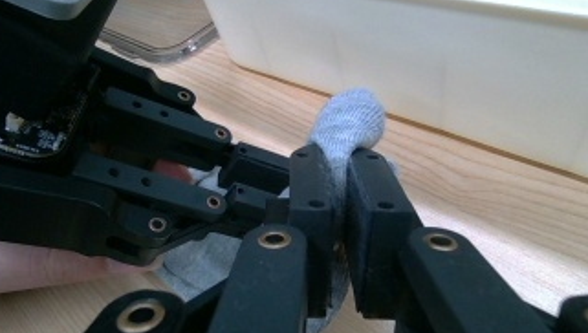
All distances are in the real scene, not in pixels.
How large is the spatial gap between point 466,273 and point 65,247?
0.367 ft

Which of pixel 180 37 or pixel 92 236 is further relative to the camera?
pixel 180 37

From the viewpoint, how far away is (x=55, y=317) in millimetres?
179

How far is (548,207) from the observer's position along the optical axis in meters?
0.164

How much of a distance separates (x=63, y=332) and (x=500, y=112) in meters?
0.211

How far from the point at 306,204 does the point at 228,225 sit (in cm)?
8.1

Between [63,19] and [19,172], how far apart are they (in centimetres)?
4.5

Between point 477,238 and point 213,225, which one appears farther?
point 477,238

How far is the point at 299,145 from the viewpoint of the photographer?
219 mm

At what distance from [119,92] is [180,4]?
258 mm

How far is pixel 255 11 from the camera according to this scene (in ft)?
0.730

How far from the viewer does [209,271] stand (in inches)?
6.70

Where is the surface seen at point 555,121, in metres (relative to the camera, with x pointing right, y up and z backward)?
(0.104, 0.018, -0.155)

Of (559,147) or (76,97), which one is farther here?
(559,147)

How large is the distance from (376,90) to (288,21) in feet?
0.194

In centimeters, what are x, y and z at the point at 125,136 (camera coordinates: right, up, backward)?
(-6.4, 1.1, -15.2)

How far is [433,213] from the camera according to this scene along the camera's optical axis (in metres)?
0.174

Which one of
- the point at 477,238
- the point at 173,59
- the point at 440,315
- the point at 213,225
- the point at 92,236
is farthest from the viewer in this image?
the point at 173,59

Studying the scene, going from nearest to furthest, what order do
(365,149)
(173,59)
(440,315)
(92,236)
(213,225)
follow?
(440,315) → (365,149) → (92,236) → (213,225) → (173,59)

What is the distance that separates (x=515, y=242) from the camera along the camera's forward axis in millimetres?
157

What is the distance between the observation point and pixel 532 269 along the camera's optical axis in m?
0.149

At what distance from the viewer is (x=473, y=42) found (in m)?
0.152

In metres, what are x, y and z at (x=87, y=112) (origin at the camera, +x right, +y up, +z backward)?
(-0.070, 0.018, -0.136)
